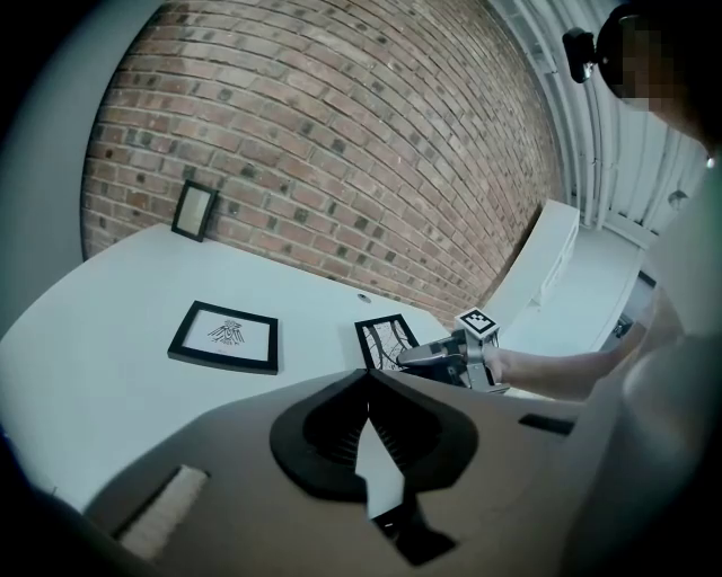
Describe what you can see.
A fisheye view shows black-framed pictures by a white surface and a brick wall, with a person's arm holding a gripper device on the right.
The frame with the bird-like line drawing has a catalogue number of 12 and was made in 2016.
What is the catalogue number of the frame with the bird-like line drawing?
Its catalogue number is 12.
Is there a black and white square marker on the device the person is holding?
Yes, there is.
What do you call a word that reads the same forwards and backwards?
A palindrome
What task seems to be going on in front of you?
Someone seems to be handling or arranging black-framed pictures with hand-held grippers.
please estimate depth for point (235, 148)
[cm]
32.1 cm
